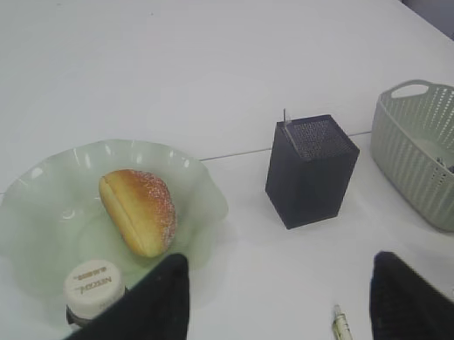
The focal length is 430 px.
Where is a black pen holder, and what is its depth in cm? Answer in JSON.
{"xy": [313, 156], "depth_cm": 44.7}
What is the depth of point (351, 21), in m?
0.997
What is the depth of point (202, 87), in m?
0.715
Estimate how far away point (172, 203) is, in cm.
45.9
